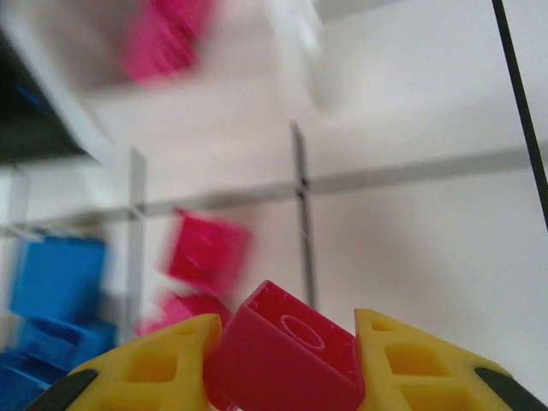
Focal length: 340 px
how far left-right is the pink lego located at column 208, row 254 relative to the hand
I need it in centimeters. 3.2 cm to the left
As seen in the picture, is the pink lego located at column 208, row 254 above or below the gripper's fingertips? above
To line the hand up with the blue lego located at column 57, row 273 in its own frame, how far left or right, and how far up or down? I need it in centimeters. 11.0 cm to the left; 3.1 cm down
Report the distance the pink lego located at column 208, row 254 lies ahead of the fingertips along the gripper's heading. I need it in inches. 2.4 in
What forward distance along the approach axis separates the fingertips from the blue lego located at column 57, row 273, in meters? 0.067 m
